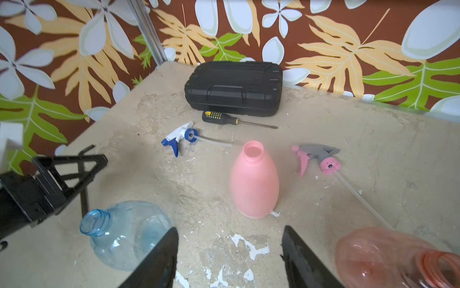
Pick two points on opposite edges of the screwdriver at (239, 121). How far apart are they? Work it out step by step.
Actual span: about 18.5 cm
Endpoints: (202, 115), (275, 128)
Span in the image = sqrt((275 - 202)^2 + (128 - 115)^2) = 74 px
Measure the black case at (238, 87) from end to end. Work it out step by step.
Actual span: about 24.4 cm
Endpoints: (185, 84), (281, 90)
Span in the image = sqrt((281 - 185)^2 + (90 - 84)^2) = 96 px
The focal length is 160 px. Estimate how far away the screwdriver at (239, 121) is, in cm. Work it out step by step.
Distance from the camera = focal length * actual span / span in the image = 160 * 18.5 / 74 = 40.0 cm
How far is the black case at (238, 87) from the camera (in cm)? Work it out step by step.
Distance from the camera = focal length * actual span / span in the image = 160 * 24.4 / 96 = 40.7 cm
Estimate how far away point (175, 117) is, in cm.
46.0
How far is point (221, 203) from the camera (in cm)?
31.1
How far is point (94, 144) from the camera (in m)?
0.446
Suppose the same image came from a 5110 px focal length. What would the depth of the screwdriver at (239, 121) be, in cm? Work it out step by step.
Distance from the camera = focal length * actual span / span in the image = 5110 * 18.5 / 74 = 1277.5 cm
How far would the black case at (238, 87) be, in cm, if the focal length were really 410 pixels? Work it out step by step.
Distance from the camera = focal length * actual span / span in the image = 410 * 24.4 / 96 = 104.2 cm
